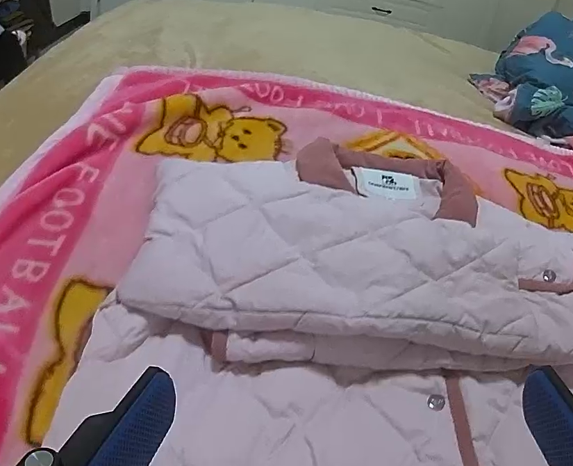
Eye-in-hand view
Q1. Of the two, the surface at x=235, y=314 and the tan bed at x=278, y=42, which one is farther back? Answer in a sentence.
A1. Between the surface at x=235, y=314 and the tan bed at x=278, y=42, the object deeper in the scene is the tan bed at x=278, y=42.

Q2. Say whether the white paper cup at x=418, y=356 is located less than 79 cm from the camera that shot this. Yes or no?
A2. I can't tell, because I don't see any white paper cup.

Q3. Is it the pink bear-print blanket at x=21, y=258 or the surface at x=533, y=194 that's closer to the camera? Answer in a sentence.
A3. Looking at the pink bear-print blanket at x=21, y=258 and the surface at x=533, y=194, what sits nearer the lens is the pink bear-print blanket at x=21, y=258.

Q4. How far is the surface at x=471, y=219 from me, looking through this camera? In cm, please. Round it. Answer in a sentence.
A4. Measured from the camera, the surface at x=471, y=219 is 49 cm away.

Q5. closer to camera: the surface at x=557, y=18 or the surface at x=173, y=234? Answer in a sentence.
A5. Depth-wise, of the surface at x=557, y=18 and the surface at x=173, y=234, the nearer is the surface at x=173, y=234.

